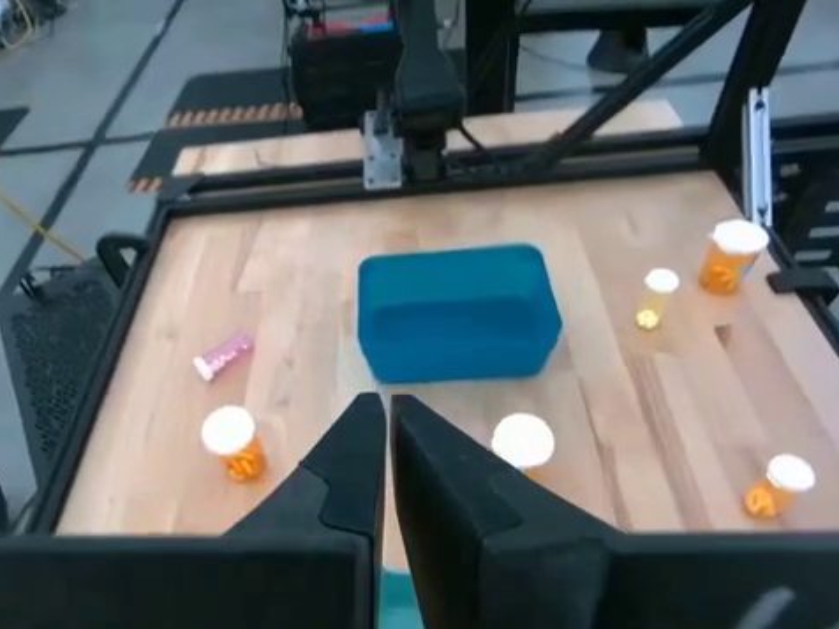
For this image, determine the depth of the small white cap located at [792, 476]. In centimeters, please. Return JSON.
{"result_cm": 39.5}
sideways offset the small white cap located at [792, 476] vs gripper
In centimeters, please. Return JSON. Positive means left.
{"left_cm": -30.9}
In the wrist-mounted camera's frame, is an up or a down shift needed to point at the small white cap located at [792, 476]? Return JSON.
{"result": "down"}
